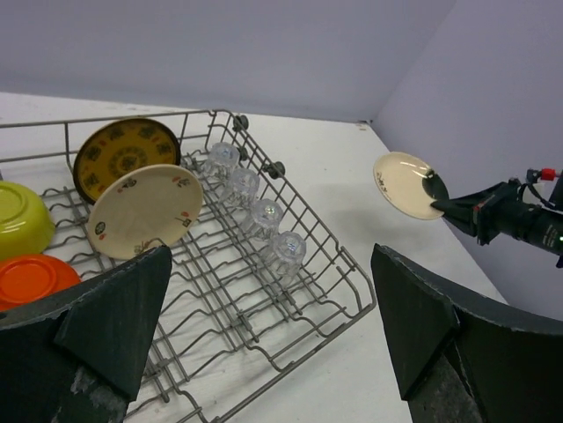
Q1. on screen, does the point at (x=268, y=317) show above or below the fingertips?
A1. In the image, the point at (x=268, y=317) is below the fingertips.

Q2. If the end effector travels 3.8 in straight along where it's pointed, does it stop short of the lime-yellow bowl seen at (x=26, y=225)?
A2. yes

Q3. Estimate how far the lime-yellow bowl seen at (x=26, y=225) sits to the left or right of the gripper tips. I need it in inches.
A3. About 11.3 in to the left.

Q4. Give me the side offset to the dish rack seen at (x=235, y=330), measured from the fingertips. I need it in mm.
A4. 61 mm to the left to line up with the dish rack seen at (x=235, y=330).

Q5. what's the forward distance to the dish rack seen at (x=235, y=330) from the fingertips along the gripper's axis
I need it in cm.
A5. 11.1 cm along the approach axis.

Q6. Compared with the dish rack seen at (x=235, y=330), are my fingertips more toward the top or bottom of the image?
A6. The fingertips are closer to the top edge than the dish rack seen at (x=235, y=330).

